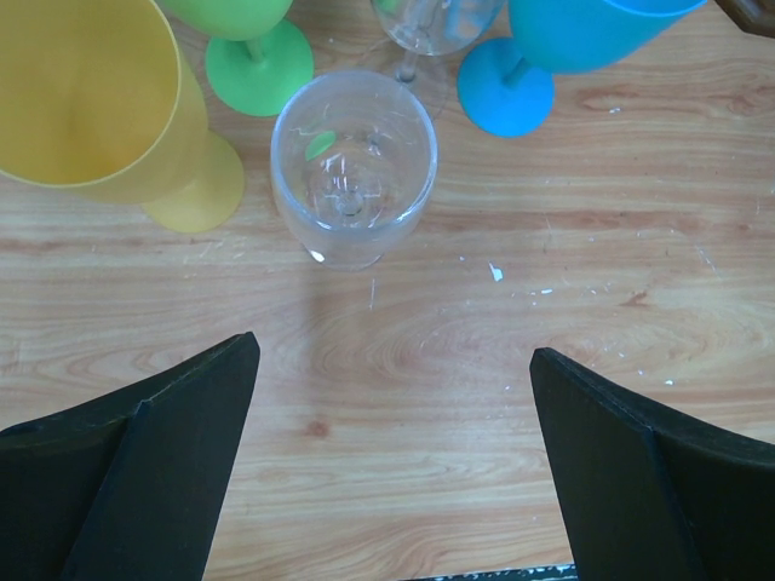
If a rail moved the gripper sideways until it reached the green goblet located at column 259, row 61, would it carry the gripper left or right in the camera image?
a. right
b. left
b
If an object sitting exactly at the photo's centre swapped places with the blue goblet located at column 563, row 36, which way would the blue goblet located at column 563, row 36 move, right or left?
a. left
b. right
a
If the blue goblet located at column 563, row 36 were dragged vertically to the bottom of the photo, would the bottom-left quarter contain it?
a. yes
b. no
b
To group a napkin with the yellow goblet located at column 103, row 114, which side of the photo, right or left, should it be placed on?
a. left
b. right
a
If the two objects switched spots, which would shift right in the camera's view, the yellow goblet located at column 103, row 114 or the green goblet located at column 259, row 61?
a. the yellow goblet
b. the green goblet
a
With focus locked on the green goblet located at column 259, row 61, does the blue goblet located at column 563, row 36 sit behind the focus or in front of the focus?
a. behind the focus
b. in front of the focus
b
